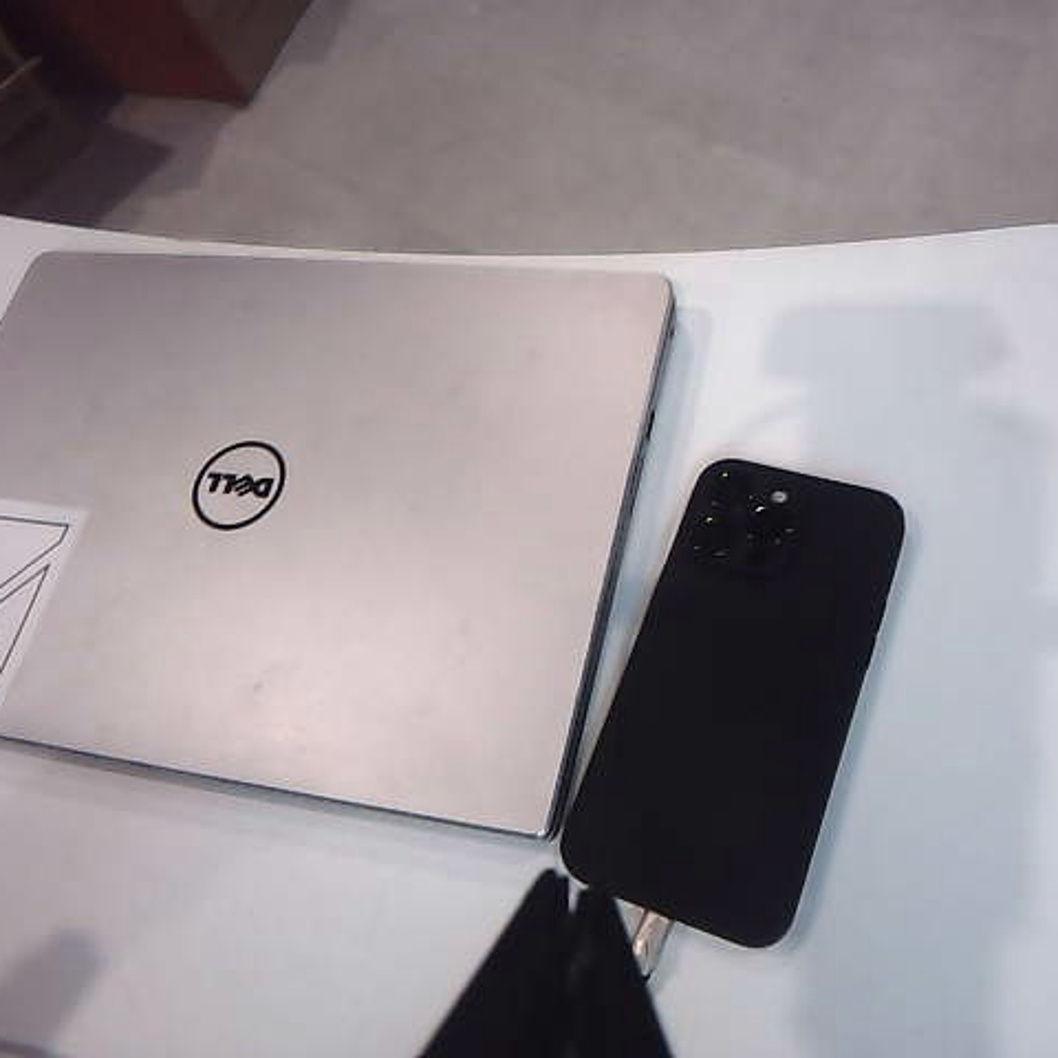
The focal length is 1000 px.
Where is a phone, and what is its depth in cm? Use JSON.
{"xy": [737, 695], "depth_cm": 33.9}
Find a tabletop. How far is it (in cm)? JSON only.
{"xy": [990, 662], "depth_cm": 34.3}
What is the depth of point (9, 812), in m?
0.388
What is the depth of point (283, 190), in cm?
151.6
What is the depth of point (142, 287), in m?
0.467
